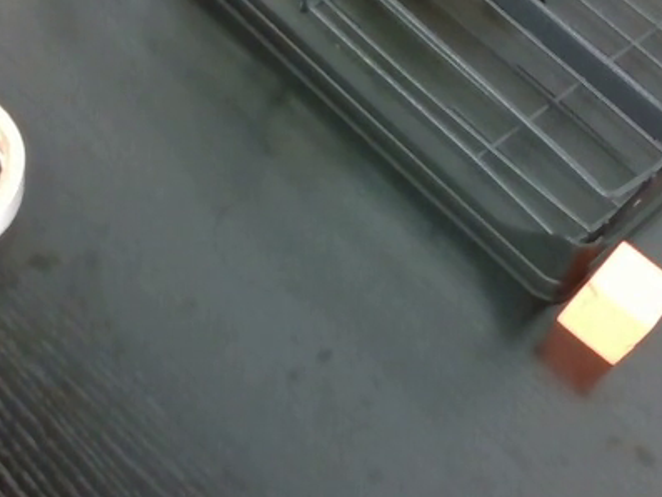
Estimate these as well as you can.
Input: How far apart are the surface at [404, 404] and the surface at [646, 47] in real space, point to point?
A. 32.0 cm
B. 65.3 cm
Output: A. 32.0 cm
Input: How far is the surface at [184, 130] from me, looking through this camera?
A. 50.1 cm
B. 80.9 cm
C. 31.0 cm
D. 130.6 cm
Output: A. 50.1 cm
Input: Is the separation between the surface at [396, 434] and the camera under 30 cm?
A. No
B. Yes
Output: A. No
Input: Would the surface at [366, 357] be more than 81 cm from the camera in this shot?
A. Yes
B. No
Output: B. No
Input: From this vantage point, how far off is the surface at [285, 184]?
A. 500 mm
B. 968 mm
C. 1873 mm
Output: A. 500 mm
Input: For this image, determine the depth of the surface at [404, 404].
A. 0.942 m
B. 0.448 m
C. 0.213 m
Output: B. 0.448 m
